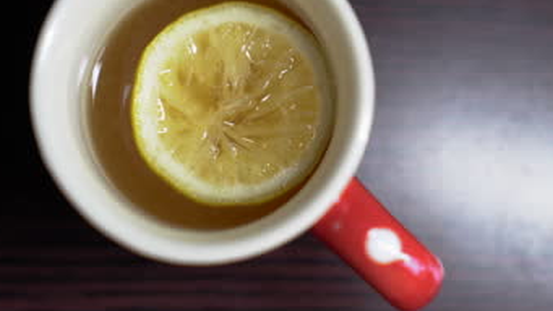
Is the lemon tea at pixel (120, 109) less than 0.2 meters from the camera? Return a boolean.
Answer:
false
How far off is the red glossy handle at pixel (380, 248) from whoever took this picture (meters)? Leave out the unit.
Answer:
0.263
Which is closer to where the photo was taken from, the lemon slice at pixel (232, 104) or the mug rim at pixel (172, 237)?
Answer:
mug rim
